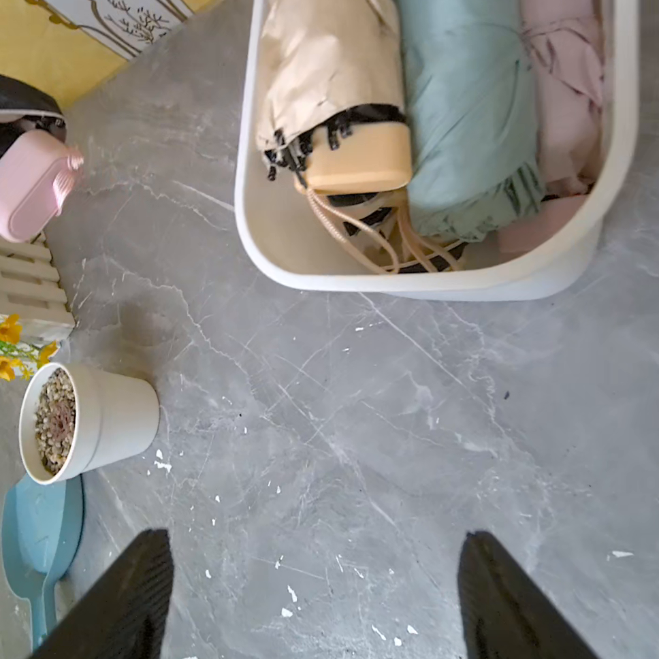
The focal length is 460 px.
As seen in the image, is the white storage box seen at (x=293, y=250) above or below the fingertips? above
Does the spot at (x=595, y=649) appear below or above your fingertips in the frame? below
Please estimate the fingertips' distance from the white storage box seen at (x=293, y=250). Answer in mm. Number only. 160
